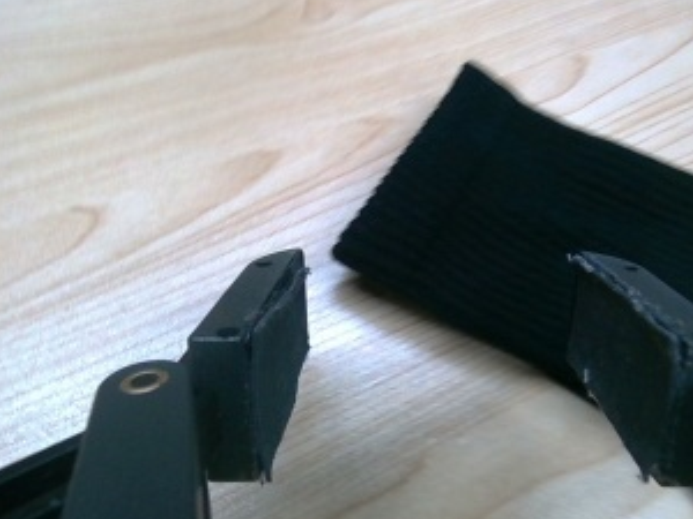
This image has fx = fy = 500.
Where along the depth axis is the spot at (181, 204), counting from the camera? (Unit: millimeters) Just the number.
142
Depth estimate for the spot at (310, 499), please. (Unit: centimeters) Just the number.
11
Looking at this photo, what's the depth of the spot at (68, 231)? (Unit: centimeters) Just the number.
14
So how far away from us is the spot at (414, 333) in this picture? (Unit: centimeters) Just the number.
12
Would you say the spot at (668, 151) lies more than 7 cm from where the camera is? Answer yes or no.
Yes.
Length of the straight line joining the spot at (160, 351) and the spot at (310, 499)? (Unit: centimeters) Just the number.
5
